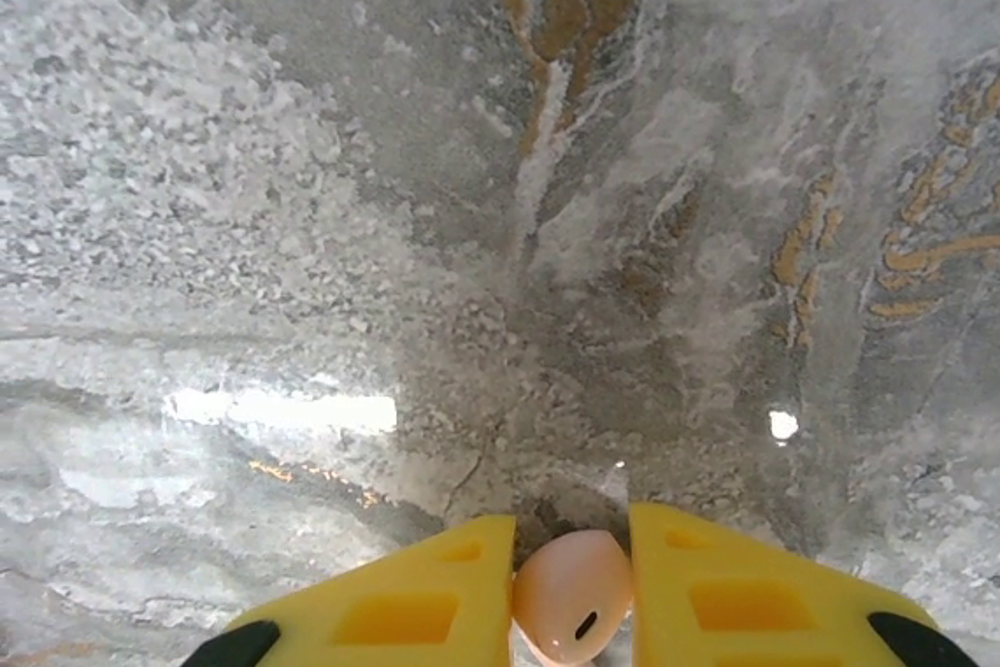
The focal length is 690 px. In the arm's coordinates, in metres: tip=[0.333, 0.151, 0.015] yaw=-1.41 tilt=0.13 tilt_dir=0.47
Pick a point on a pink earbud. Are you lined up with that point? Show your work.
Pink earbud: pixel (574, 581)
Going straight down, the gripper lands at: (572, 542)
Offset right in the picture: about 0.000 m
Offset up in the picture: about 0.000 m
Picture right, in the arm's axes = (cos(yaw), sin(yaw)) = (cos(-1.41), sin(-1.41)) = (0.160, -0.987)
Picture up, in the arm's axes = (-sin(yaw), cos(yaw)) = (0.987, 0.160)
Move = offset right * picture right + offset up * picture up = 0.000 * (0.160, -0.987) + 0.000 * (0.987, 0.160) = (0.000, 0.000) m
New position = tip + move = (0.333, 0.151) + (0.000, 0.000) = (0.333, 0.151) m
Distance to move = sqrt(0.000^2 + 0.000^2) = 0.000 m
Lined up (within 0.02 m)? 0.000 < 0.02, so yes
